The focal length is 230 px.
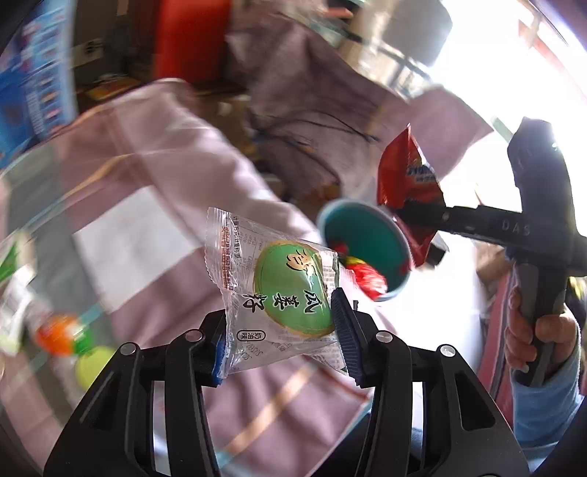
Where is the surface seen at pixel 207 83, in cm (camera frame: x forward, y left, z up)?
(50.8, 22.9, 44.6)

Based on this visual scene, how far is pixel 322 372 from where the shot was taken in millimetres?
214

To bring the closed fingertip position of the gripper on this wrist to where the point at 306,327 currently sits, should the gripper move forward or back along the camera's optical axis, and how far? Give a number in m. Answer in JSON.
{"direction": "back", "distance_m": 0.042}

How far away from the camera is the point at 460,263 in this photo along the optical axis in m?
1.248

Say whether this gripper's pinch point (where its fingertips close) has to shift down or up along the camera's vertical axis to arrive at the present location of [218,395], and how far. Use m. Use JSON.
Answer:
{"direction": "down", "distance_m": 0.121}

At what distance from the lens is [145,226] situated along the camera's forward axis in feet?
0.818

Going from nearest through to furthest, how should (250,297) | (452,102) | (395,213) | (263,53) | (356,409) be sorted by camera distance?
(250,297) → (395,213) → (356,409) → (263,53) → (452,102)

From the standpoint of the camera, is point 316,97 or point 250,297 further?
point 316,97

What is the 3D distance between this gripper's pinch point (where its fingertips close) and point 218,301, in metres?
0.124

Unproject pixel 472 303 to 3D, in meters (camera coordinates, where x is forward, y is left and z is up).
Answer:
(1.072, -1.237, -0.438)

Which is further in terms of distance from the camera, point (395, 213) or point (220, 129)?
point (220, 129)

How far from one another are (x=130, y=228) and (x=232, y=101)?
1.727ft

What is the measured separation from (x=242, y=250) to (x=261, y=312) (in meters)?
0.030

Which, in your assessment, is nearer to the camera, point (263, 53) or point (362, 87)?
point (263, 53)

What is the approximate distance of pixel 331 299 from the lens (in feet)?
0.346

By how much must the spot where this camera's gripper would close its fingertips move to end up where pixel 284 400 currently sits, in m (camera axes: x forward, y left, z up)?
(0.057, 0.002, -0.132)

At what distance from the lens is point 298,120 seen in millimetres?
507

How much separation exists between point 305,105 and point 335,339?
0.658m

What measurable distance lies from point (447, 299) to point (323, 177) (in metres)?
1.117

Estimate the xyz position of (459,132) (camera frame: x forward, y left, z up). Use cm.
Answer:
(46.6, -51.5, 31.4)

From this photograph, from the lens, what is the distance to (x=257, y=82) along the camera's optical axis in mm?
454

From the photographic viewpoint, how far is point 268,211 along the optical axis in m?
0.293

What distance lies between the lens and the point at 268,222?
289 mm

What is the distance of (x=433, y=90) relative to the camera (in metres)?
0.474

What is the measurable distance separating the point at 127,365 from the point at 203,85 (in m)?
0.674

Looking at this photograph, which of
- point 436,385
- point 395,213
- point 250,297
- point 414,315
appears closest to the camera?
point 436,385

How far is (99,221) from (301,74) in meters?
0.562
